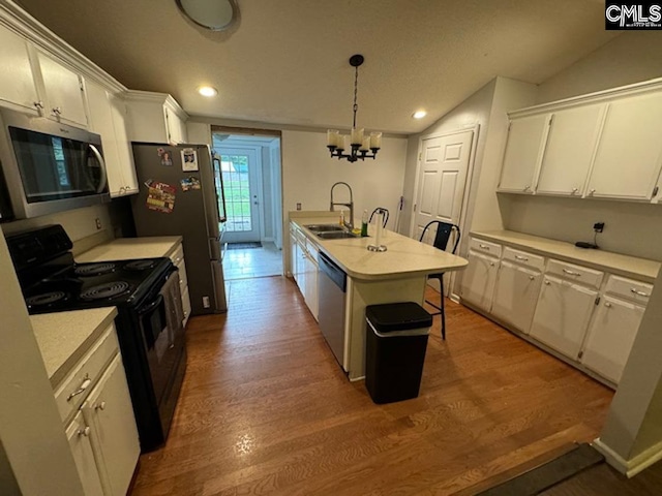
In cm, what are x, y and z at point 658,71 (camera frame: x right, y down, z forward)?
(253, -136, 208)

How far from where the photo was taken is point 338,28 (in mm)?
2059

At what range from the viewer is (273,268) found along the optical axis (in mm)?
4566

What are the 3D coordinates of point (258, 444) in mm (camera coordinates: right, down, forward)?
(-423, 1143, 1562)

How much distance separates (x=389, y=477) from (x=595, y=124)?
3.04 metres

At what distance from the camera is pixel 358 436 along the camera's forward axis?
5.33ft

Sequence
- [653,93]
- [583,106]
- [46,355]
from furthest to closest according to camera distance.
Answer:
[583,106]
[653,93]
[46,355]

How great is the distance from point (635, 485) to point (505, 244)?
184 centimetres

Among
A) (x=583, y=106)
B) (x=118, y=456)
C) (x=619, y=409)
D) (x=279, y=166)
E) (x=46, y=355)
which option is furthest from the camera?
(x=279, y=166)

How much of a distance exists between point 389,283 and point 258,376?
1242mm

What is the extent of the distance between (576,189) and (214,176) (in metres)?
3.39

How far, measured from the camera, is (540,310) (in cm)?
244

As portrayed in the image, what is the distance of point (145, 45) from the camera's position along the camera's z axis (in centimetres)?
210

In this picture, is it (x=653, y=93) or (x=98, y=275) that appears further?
(x=653, y=93)

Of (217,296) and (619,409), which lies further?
(217,296)

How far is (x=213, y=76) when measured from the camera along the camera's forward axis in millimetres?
2508

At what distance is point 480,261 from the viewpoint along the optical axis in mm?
2998

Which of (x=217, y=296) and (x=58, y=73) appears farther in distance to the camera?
(x=217, y=296)

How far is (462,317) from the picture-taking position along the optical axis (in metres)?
3.05

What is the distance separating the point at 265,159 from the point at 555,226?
517 centimetres

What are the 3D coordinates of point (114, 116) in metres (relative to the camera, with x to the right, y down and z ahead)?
(-1.66, -1.01, 2.06)

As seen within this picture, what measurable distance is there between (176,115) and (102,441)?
289 cm

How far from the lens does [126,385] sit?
4.33 feet
